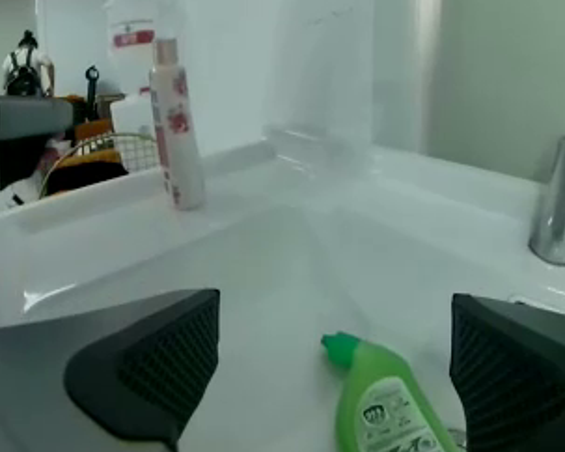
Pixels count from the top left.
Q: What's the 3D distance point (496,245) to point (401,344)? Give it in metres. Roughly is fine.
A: 0.14 metres
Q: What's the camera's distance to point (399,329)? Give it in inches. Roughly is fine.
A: Close to 11 inches.
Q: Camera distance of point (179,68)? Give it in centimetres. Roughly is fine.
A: About 29 centimetres from the camera.
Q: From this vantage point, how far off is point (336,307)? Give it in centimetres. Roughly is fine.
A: I'd say 34 centimetres.
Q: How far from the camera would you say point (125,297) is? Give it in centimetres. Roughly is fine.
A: Looks like 28 centimetres.
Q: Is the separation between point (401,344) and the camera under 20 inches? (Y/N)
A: Y.
